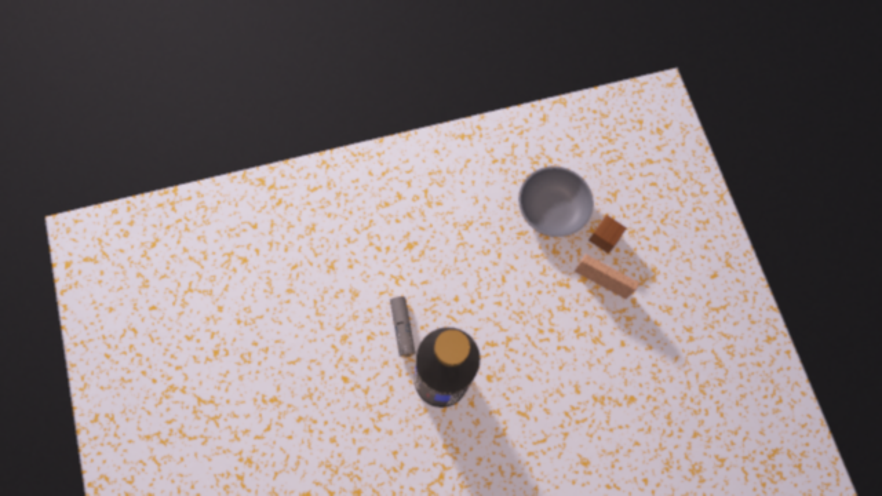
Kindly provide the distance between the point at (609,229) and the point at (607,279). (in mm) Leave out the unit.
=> 60
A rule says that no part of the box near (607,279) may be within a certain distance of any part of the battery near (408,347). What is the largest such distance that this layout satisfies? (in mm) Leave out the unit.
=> 197
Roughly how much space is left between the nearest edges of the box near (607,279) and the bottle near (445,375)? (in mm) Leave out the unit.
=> 168
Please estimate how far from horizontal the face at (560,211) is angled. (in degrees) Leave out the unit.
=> 0
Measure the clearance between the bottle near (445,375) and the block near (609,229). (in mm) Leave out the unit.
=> 207
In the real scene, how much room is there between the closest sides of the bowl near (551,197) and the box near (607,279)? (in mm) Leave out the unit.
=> 30
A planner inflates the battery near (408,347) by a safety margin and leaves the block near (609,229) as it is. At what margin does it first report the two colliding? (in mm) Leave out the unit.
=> 224
